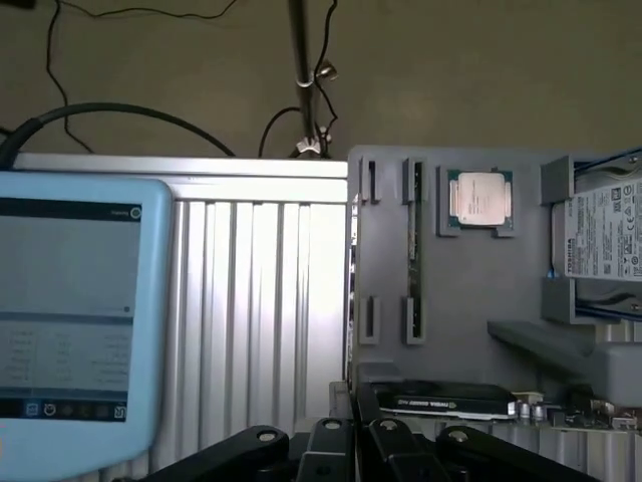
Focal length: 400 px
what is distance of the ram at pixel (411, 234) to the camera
12.5 in
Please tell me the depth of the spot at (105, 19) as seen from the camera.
48.6 in
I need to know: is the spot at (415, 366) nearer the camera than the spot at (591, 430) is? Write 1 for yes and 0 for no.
0
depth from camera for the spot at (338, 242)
13.2 in
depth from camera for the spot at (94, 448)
11.2 in
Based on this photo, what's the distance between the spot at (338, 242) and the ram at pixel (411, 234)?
2.4 in
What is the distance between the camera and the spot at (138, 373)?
11.5 in
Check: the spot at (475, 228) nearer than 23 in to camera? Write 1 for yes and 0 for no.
1
